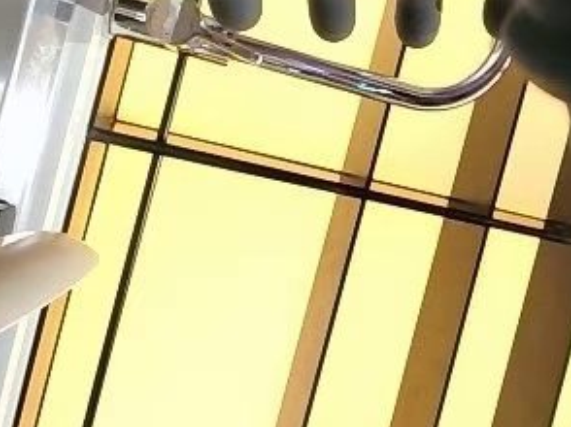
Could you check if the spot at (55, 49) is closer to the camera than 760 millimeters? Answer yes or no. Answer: yes
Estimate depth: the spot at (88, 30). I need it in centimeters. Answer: 51.7
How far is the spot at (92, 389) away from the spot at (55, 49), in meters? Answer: 0.452
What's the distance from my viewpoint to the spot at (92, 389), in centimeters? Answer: 80.7
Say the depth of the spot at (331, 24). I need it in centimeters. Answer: 20.4
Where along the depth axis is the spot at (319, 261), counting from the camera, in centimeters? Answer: 81.6
